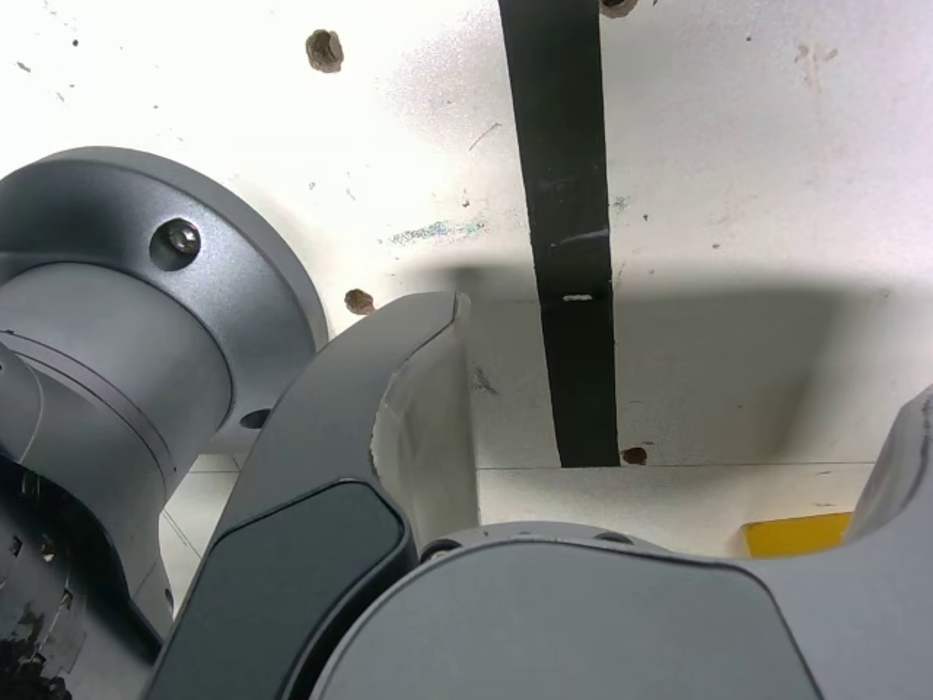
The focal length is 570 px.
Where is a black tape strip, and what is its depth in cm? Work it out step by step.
Location: (567, 218)
Opposite edges: (530, 235), (608, 229)
Size in pixels = sqrt((608 - 530)**2 + (235 - 229)**2) = 78 px
Physical size ~ 2.0 cm
Distance from the camera = focal length * physical size / size in pixels = 570 * 2.0 / 78 = 14.6 cm
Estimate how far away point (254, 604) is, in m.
0.06
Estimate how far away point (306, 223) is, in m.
0.15
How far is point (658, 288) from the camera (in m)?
0.15
